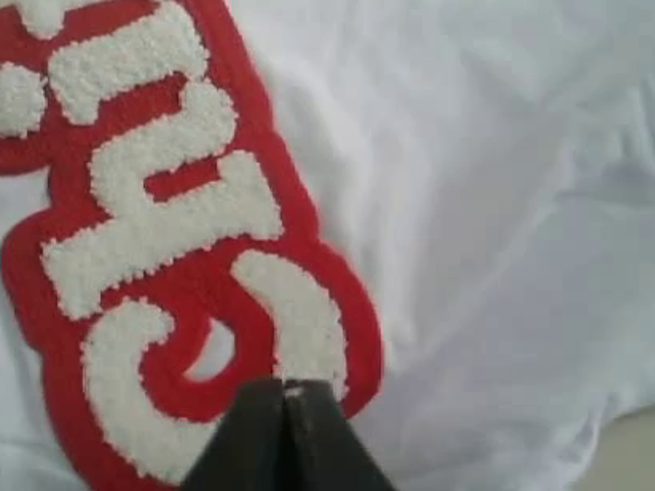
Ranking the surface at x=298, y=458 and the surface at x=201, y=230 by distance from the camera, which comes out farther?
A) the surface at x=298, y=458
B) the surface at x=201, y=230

B)

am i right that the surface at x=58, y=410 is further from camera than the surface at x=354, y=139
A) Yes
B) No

B)

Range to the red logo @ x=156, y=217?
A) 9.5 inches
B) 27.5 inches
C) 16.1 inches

A)

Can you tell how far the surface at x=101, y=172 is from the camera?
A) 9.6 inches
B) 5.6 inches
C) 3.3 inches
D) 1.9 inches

A)

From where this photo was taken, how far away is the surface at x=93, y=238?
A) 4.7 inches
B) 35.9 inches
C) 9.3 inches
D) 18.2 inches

C)

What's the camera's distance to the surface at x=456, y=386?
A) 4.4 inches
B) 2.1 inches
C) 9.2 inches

C)

